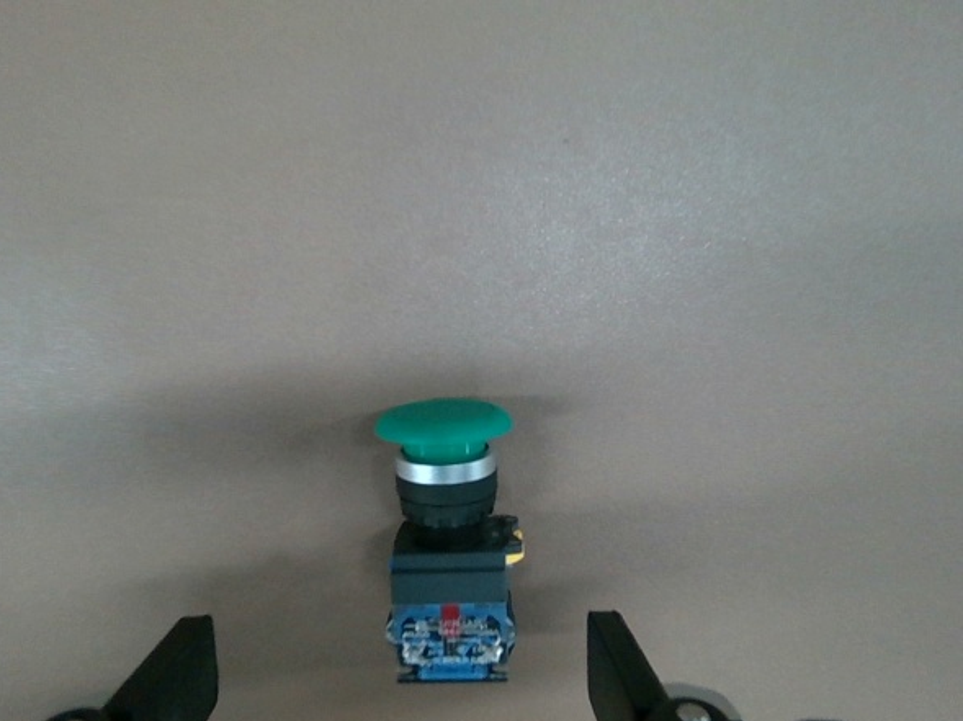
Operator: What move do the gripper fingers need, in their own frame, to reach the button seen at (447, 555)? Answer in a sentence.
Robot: The button seen at (447, 555) is 0.5 inches right, 0.5 inches up and 0.7 inches forward.
